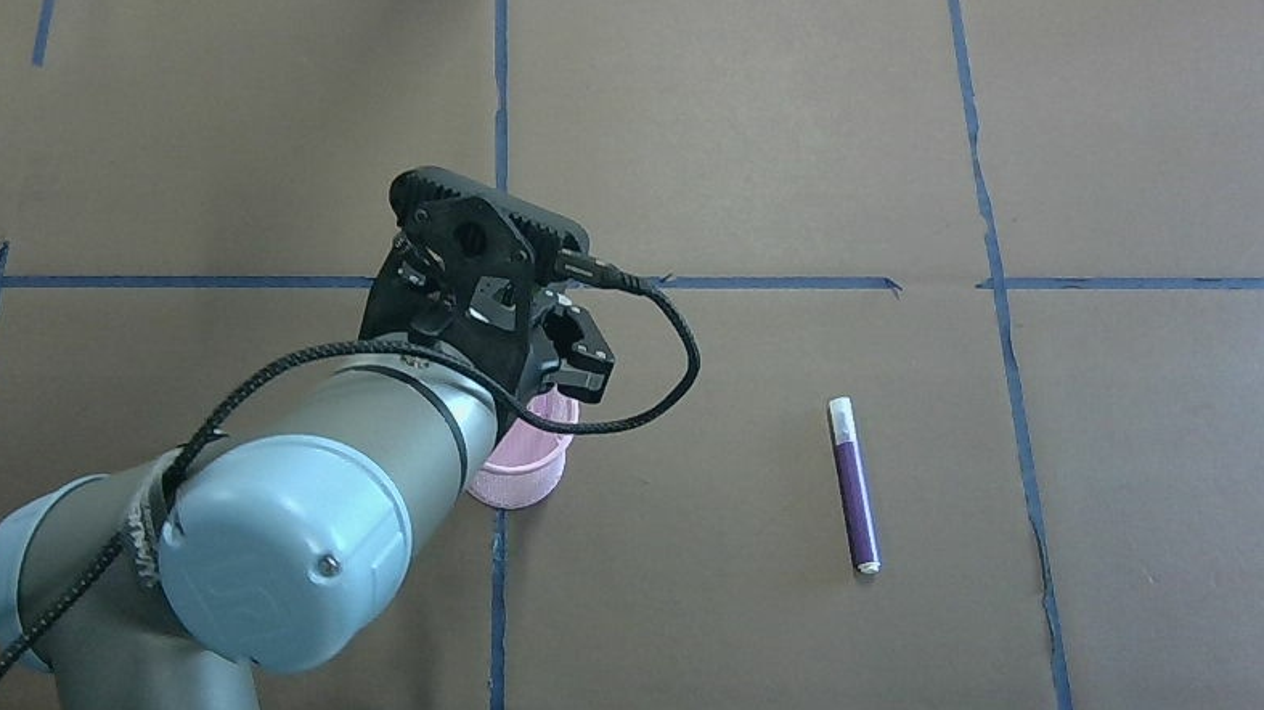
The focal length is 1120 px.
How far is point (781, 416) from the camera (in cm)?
85.9
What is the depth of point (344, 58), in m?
0.975
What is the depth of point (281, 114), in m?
0.950
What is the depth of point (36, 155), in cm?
93.4
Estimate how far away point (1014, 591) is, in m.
0.815
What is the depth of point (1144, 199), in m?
0.932
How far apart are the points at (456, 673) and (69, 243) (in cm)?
46.5
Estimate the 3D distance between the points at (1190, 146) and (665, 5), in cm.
45.9
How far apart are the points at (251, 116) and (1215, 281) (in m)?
0.799
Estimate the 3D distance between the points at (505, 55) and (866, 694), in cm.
60.0
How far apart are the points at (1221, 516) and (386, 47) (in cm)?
76.5
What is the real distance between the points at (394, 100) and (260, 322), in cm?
23.0
